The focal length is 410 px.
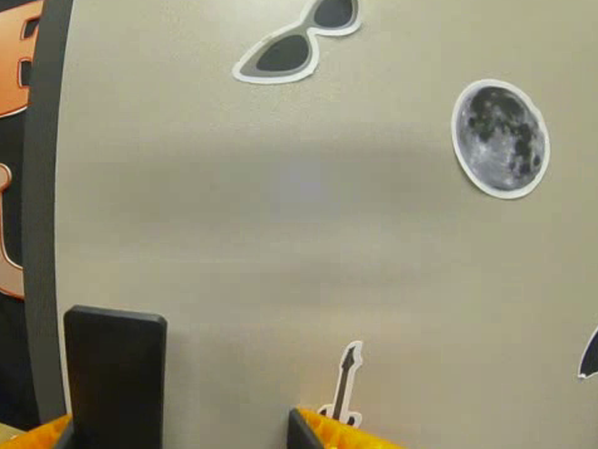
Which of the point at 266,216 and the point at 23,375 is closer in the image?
the point at 266,216

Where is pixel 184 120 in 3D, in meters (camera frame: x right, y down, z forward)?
(-0.039, -0.043, 0.137)

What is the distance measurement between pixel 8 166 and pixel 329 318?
2.394 ft

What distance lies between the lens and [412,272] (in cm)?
14.9

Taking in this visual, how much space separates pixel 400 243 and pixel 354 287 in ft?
0.080

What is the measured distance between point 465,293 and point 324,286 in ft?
0.190

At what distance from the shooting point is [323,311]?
5.73 inches

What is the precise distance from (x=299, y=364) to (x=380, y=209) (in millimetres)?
70

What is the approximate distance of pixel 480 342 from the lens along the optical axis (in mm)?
154

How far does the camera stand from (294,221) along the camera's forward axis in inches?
5.63

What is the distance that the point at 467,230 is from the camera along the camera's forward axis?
151 mm

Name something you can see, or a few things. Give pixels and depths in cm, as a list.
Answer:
- cabinet door (381, 195): 14.6 cm

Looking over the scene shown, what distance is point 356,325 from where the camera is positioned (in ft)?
0.483

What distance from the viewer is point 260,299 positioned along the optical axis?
14.3cm

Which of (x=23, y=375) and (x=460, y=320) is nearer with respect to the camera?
(x=460, y=320)

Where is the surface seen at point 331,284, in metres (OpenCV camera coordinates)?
(0.012, 0.024, 0.145)

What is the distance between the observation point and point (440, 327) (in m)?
0.151
